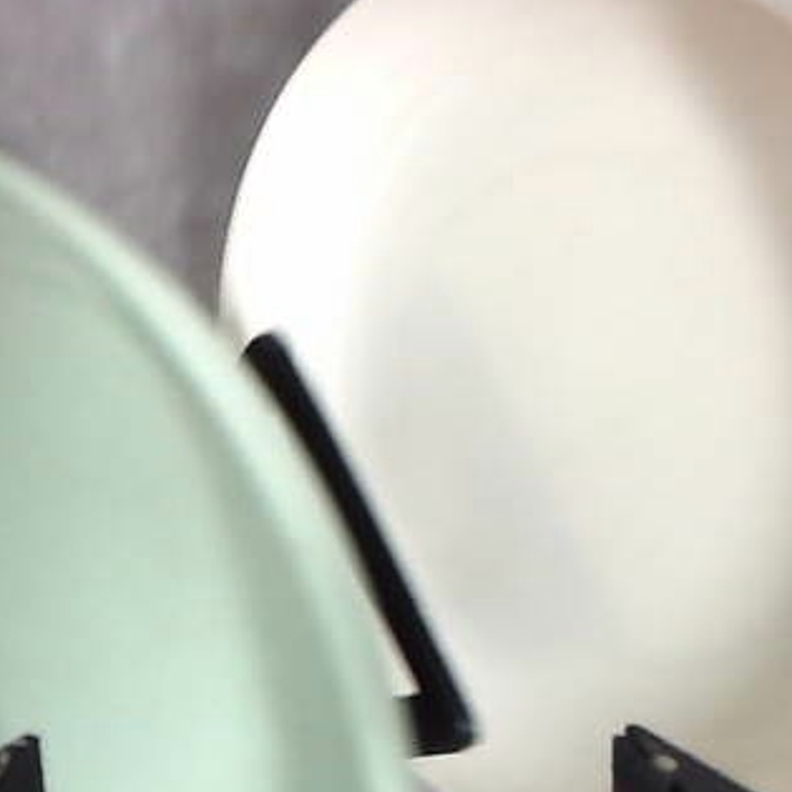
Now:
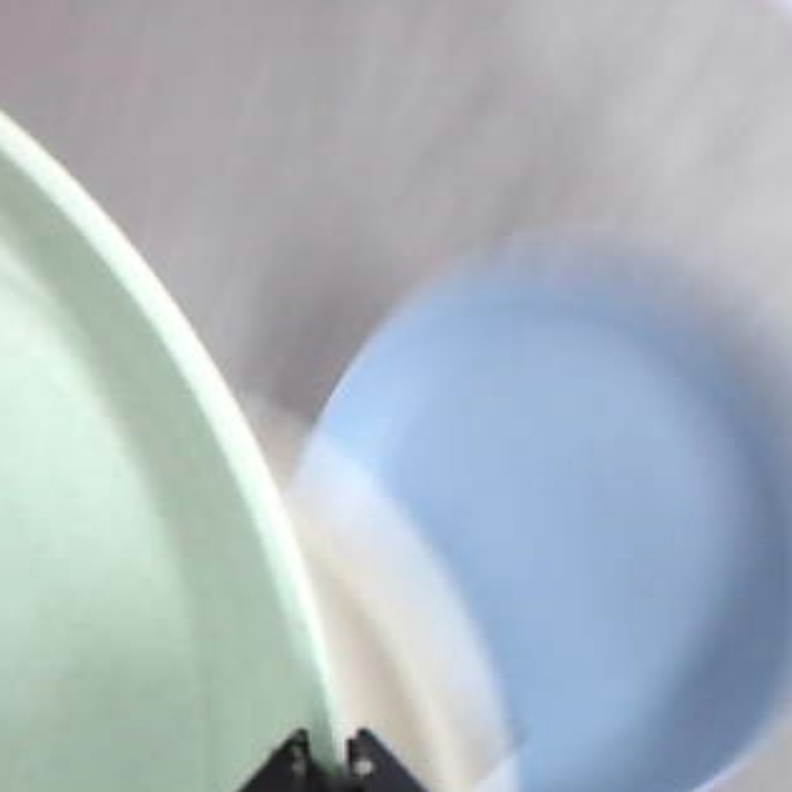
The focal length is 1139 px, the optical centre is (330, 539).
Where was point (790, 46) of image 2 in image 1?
out of view
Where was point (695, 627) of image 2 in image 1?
out of view
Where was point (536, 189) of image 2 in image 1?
out of view
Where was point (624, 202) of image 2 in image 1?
out of view
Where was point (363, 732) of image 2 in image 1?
on the gripper
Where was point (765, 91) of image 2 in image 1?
out of view
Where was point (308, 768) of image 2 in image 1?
on the gripper
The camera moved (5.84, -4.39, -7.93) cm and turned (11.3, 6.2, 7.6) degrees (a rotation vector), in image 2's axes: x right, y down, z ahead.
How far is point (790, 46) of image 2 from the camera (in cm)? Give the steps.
Same point in image 1: out of view, so can't triangulate
Estimated depth ≈ 76.1 cm
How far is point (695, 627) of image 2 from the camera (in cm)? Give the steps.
Same point in image 1: out of view, so can't triangulate
Estimated depth ≈ 40.1 cm
